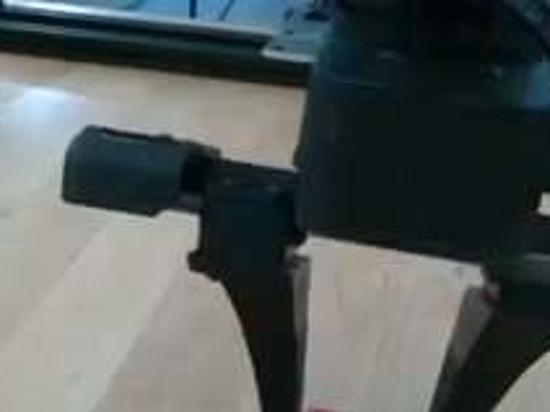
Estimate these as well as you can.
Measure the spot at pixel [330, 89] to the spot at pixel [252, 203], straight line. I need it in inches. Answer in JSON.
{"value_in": 2.0}

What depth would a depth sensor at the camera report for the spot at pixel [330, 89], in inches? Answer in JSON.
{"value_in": 6.7}

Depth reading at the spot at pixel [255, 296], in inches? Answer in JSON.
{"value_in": 8.7}

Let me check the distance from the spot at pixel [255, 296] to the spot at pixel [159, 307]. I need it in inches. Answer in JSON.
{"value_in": 5.4}

